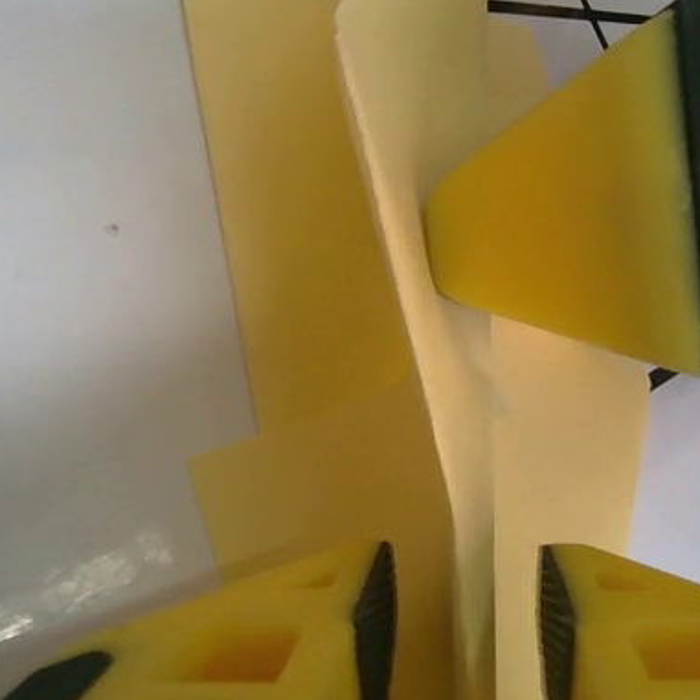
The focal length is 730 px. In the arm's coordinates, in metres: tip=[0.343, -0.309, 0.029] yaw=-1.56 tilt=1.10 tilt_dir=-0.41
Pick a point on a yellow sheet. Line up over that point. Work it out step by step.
Yellow sheet: at (429, 425)
Spot straight below the gripper: (380, 590)
Error right in the image ≈ 0.006 m
Error up in the image ≈ 0.027 m
Image right, in the arm's axes = (cos(yaw), sin(yaw)) = (cos(-1.56), sin(-1.56)) = (0.011, -1.000)
Image up, in the arm's axes = (-sin(yaw), cos(yaw)) = (1.000, 0.011)
Move = error right * image right + error up * image up = 0.006 * (0.011, -1.000) + 0.027 * (1.000, 0.011) = (0.027, -0.006) m
Target = tip + move = (0.343, -0.309) + (0.027, -0.006) = (0.370, -0.315) m
Length of the move = sqrt(0.027^2 + (-0.006)^2) = 0.028 m
Lined up before moving (within 0.02 m)? 0.028 >= 0.02, so no
